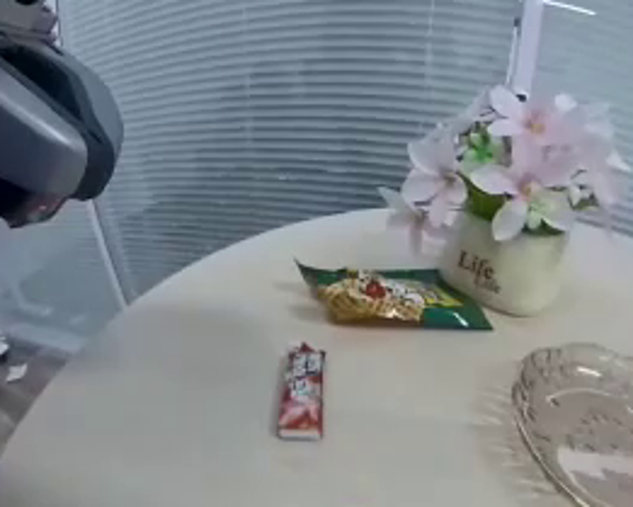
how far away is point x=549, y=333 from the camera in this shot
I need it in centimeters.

28.6 cm

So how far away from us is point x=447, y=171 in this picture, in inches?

11.2 in

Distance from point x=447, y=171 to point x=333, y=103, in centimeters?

52.2 cm

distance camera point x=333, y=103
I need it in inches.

29.4 in

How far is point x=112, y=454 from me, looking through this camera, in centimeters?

19.0 cm

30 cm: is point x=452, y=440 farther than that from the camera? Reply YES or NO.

NO

